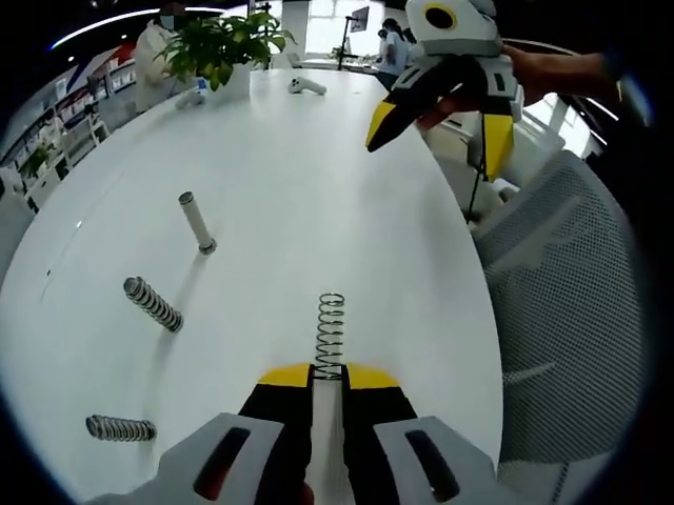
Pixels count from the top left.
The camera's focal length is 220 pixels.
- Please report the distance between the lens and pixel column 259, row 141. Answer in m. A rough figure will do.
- That's 0.31 metres.
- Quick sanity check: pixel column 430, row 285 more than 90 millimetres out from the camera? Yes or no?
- Yes
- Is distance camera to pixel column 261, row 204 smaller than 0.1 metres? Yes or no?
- No
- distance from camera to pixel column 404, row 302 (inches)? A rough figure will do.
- About 6 inches.
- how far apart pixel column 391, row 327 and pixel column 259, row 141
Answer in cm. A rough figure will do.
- Estimated: 33 centimetres.
